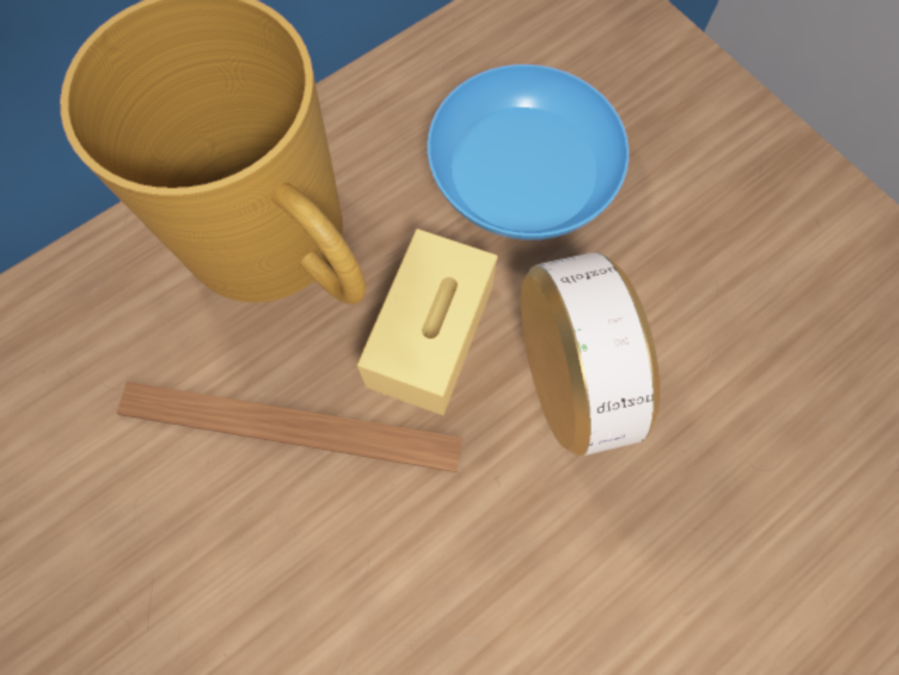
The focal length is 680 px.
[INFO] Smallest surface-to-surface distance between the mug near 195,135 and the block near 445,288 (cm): 1.0
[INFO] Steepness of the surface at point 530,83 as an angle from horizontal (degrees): 59
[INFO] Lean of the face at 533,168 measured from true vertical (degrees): 90
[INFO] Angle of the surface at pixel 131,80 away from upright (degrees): 2
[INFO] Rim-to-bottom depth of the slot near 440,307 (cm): 1.5
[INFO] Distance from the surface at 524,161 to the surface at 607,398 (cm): 16.9
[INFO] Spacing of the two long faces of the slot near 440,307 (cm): 0.8
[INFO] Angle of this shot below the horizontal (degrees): 71
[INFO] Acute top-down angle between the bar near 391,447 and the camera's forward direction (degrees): 81
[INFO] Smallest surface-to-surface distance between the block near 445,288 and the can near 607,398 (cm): 1.6
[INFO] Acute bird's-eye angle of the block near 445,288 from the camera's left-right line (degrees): 70
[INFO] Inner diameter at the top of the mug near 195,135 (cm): 9.0
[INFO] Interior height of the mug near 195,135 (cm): 10.9
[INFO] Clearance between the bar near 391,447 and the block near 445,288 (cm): 1.0
